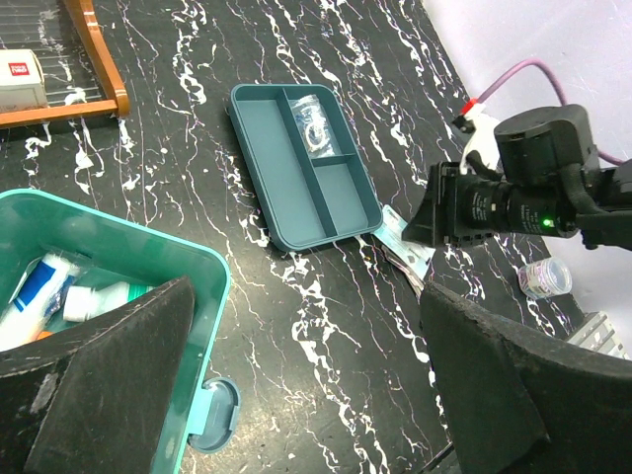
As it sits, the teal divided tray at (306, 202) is 2.8 centimeters tall.
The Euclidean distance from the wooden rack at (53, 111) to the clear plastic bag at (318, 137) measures 29.5 centimeters.
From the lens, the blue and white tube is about 29.7 centimeters away.
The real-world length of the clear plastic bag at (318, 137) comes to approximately 8.1 centimeters.
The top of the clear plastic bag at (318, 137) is 2.5 centimeters above the table.
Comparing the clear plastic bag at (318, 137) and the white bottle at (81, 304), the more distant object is the clear plastic bag.
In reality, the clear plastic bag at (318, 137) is 4.1 centimeters wide.
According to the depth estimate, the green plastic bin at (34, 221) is 27.4 centimeters from the camera.
